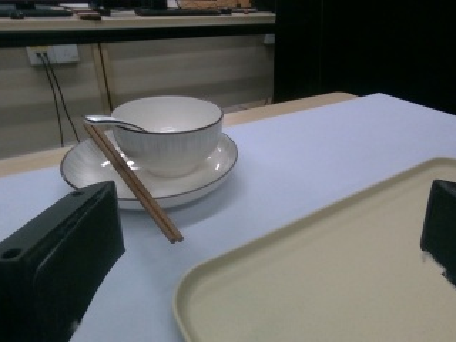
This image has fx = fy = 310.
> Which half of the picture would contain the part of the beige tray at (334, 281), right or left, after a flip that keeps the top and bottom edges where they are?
left
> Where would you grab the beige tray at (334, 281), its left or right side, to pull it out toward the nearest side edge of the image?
right
